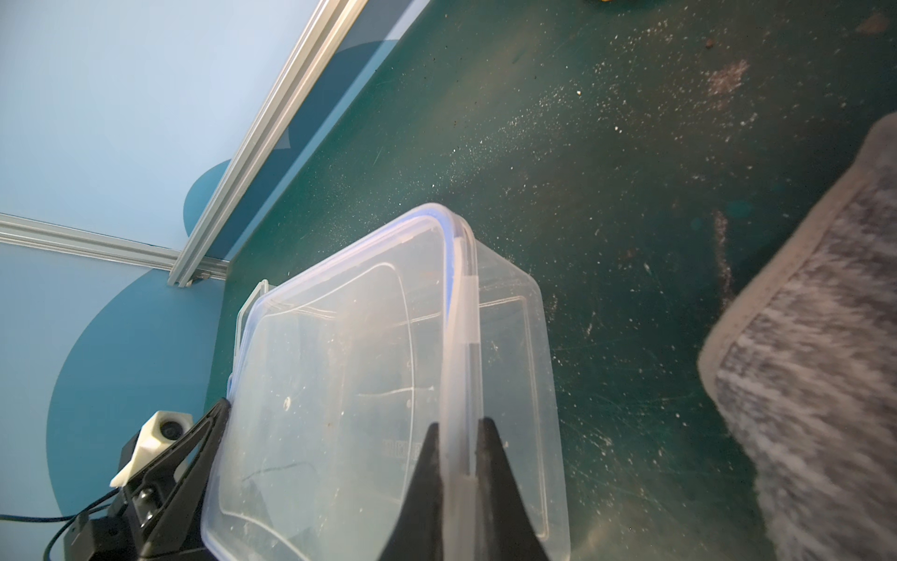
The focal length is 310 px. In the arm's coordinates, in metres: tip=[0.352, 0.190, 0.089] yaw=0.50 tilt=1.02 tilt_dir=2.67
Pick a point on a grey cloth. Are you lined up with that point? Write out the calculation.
Grey cloth: pixel (799, 365)
Where the gripper would land if it went straight down: (565, 419)
Gap right in the image ≈ 0.081 m
Gap up in the image ≈ 0.021 m
Image right, in the arm's axes = (cos(yaw), sin(yaw)) = (cos(0.50), sin(0.50)) = (0.878, 0.479)
Image up, in the arm's axes = (-sin(yaw), cos(yaw)) = (-0.479, 0.878)
Move = gap right × image right + gap up × image up = 0.081 × (0.878, 0.479) + 0.021 × (-0.479, 0.878) = (0.061, 0.057) m
New position = tip + move = (0.352, 0.190) + (0.061, 0.057) = (0.413, 0.247) m
Distance to move = √(0.061² + 0.057²) = 0.083 m
Lined up (within 0.02 m)? 0.083 ≥ 0.02, so no
